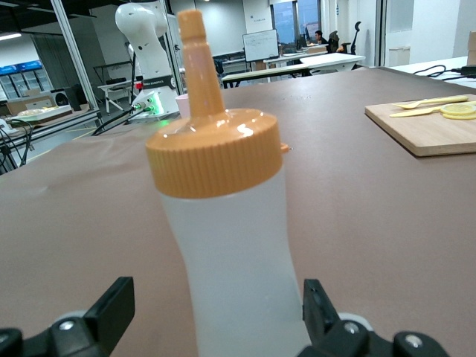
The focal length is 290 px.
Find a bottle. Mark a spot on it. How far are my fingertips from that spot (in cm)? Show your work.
Where the fingertips would meet: at (220, 284), depth ≈ 16.4 cm
Bottle: at (216, 160), depth ≈ 8.6 cm
Ahead = object depth - fingertip depth = 8.6 - 16.4 = -7.8 cm
Right of the fingertips ≈ 0.4 cm
Down from the fingertips ≈ -6.6 cm
Total distance = sqrt(ahead^2 + right^2 + down^2) = sqrt((-7.8)^2 + 0.4^2 + (-6.6)^2) = 10.2 cm
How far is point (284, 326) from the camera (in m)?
0.147
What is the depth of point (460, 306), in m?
0.196
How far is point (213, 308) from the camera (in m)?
0.123
